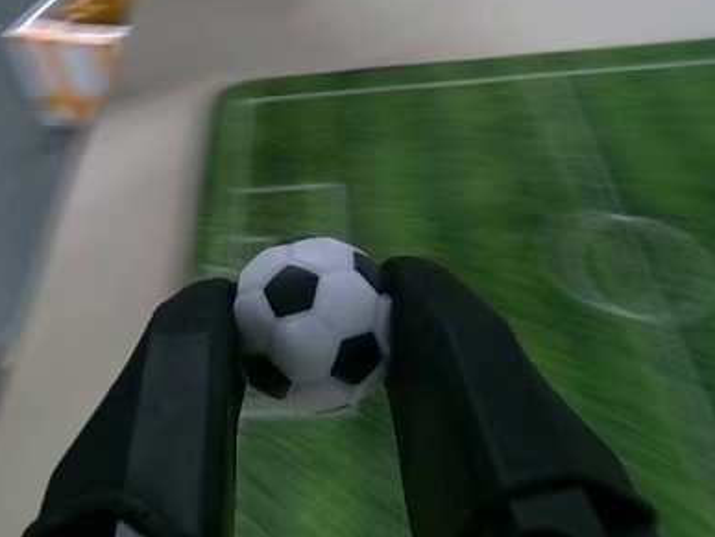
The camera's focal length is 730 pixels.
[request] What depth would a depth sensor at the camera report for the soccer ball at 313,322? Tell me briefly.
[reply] Maybe 8.6 cm.
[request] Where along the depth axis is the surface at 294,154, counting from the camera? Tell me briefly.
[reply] 23.6 cm, roughly.
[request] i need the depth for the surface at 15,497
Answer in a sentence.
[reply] The surface at 15,497 sits about 16.5 cm away.
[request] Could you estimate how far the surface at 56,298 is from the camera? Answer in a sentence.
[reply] It's roughly 20.5 cm from the lens.
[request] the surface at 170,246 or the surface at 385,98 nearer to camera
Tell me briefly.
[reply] The surface at 170,246, it seems.
